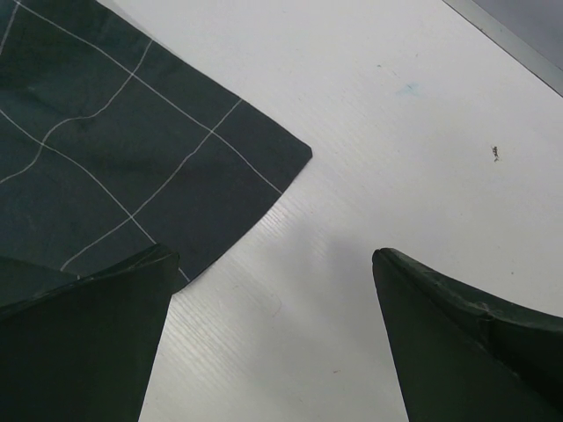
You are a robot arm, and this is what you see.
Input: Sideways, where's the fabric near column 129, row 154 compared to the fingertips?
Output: Left by 11.5 cm.
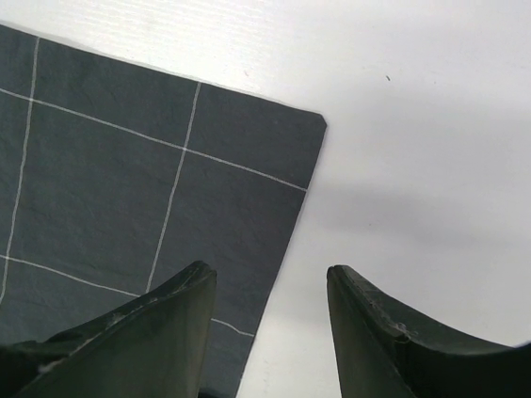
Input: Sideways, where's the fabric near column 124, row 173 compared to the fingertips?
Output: Left by 8.7 cm.
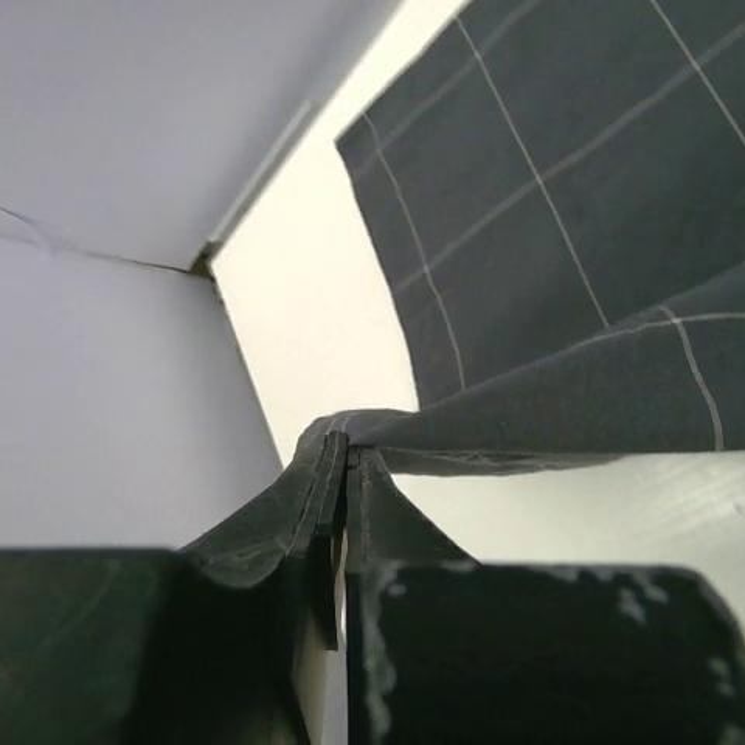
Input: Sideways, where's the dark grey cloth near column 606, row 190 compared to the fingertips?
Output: Right by 12.5 cm.
